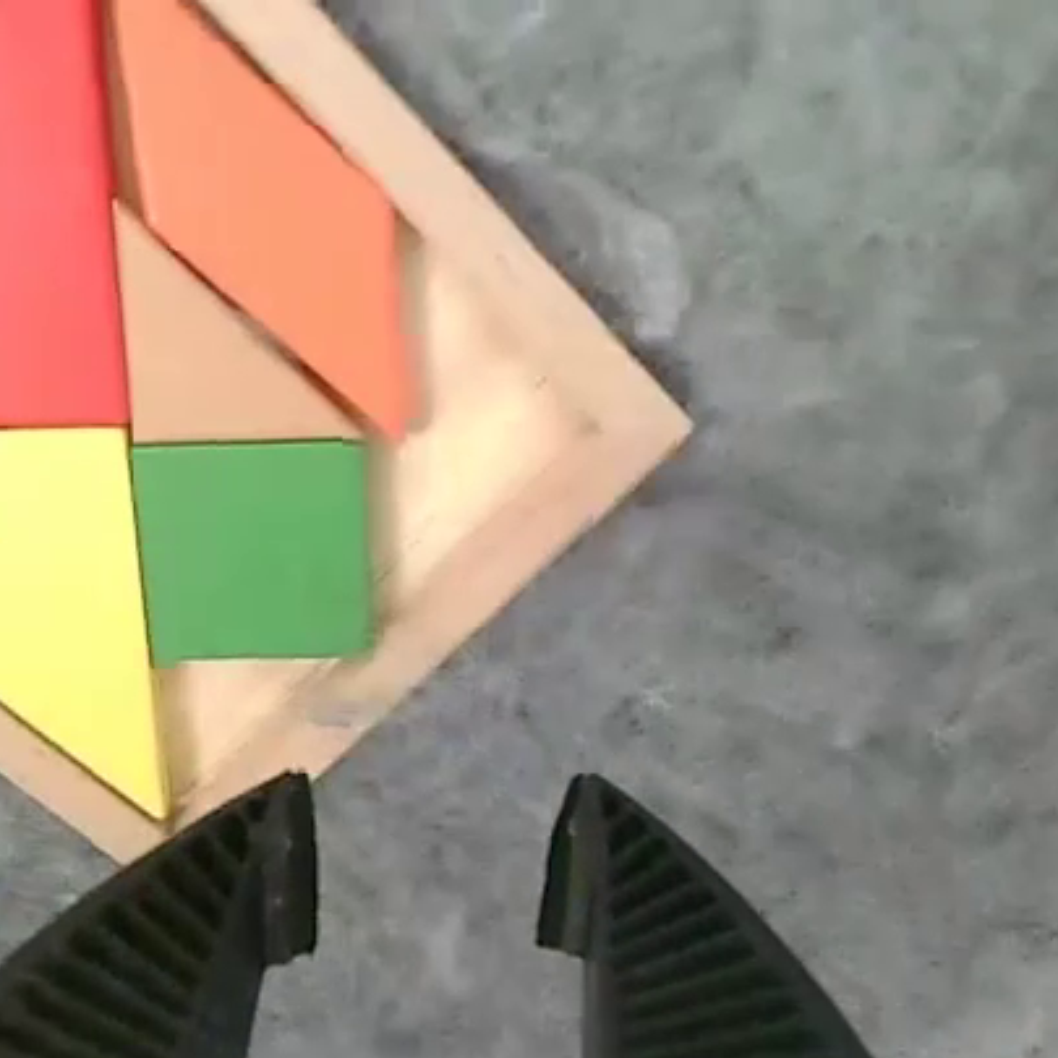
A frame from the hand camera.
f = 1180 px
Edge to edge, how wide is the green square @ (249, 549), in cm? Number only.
3.5
